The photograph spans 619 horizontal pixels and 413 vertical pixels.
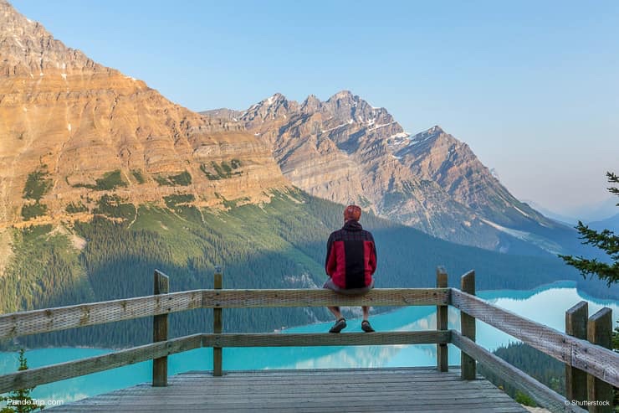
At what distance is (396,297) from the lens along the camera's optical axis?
9.80 meters

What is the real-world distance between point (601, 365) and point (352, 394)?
12.2 feet

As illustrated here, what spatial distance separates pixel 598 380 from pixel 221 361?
565 centimetres

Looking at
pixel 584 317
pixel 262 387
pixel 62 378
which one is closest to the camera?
pixel 584 317

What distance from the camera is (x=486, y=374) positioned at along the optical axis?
220ft

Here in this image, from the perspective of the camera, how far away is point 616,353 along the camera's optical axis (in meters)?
5.13

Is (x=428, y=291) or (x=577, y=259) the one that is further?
(x=577, y=259)

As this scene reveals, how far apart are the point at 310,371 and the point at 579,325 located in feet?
15.8

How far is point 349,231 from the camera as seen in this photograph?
30.3 feet

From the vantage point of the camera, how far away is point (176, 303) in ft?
29.7

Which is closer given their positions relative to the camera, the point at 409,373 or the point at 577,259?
the point at 409,373

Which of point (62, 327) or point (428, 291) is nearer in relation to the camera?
point (62, 327)

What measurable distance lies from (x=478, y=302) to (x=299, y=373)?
2.96 m

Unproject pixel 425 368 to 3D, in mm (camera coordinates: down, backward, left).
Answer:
(2624, -10031, -1883)

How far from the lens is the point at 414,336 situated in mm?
9719

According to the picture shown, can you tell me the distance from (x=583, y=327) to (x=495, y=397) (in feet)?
8.74

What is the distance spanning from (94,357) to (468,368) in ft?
17.1

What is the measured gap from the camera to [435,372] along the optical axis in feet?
31.8

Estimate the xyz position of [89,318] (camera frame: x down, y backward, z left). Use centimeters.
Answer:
(138, -758, 270)

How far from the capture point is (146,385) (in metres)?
8.91

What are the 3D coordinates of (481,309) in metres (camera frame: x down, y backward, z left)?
(1.42, -8.55, -2.38)

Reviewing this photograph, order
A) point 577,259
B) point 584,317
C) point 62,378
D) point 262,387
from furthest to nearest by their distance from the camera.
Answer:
point 577,259, point 262,387, point 62,378, point 584,317

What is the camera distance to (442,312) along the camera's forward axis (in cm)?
1001
